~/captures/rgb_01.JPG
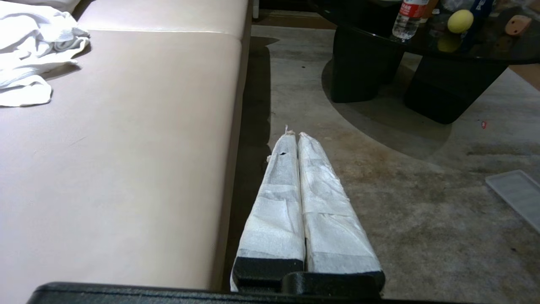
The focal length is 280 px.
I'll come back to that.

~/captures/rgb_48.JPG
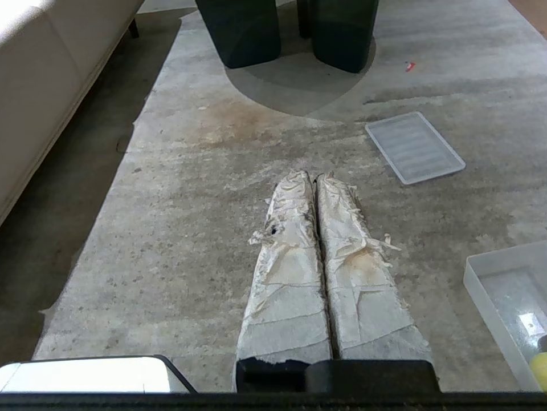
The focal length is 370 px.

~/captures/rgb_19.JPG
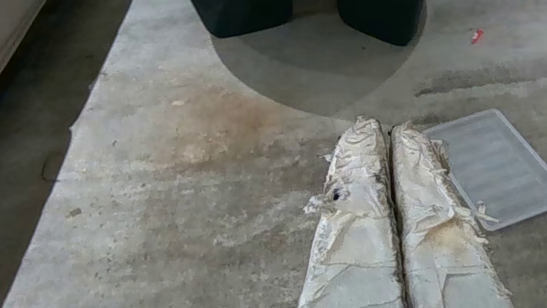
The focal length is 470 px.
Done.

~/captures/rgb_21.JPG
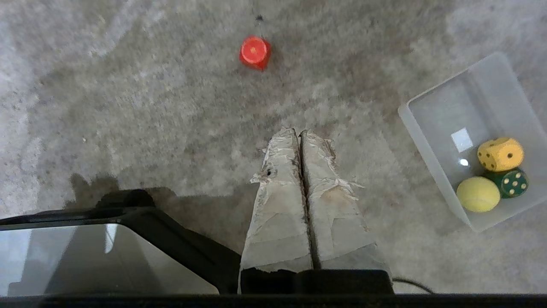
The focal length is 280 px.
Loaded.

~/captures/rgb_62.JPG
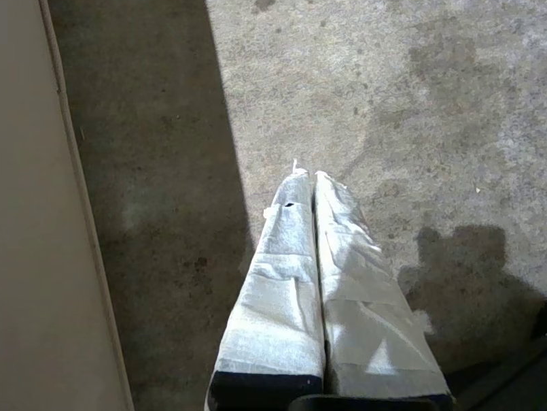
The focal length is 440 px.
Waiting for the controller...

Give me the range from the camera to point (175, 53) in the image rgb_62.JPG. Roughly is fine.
About 55 cm from the camera.
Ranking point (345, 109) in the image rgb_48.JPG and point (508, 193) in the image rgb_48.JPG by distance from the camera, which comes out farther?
Point (345, 109) in the image rgb_48.JPG lies farther out.
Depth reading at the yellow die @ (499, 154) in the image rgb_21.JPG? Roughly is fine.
Close to 49 cm.
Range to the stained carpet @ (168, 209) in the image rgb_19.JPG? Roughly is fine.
It's 97 cm away.
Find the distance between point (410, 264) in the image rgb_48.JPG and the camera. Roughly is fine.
Around 82 cm.
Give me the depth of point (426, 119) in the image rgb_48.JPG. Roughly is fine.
Roughly 114 cm from the viewpoint.
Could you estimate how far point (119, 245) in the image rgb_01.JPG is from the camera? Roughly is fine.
33 cm.
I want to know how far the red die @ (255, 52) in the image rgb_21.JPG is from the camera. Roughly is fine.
I'd say 51 cm.
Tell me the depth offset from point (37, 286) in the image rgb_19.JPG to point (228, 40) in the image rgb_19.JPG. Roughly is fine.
Depth difference is 45 cm.
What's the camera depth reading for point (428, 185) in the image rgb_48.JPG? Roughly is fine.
Approximately 97 cm.
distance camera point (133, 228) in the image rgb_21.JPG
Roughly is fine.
Point (133, 228) in the image rgb_21.JPG sits about 34 cm away.
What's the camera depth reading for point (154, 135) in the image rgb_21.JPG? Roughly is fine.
59 cm.
